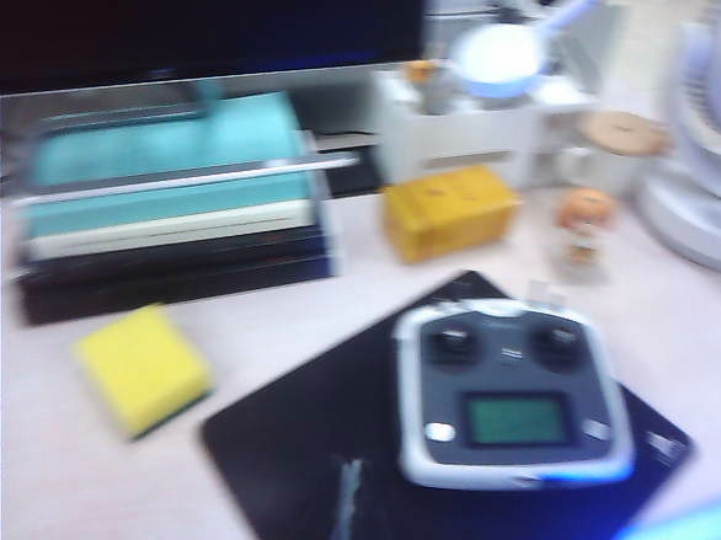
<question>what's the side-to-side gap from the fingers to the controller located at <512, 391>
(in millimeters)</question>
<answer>Right: 91 millimetres.</answer>
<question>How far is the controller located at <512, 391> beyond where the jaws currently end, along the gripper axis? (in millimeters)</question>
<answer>Roughly 261 millimetres.</answer>
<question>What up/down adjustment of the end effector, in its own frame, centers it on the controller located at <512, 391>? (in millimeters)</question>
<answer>Down: 229 millimetres.</answer>
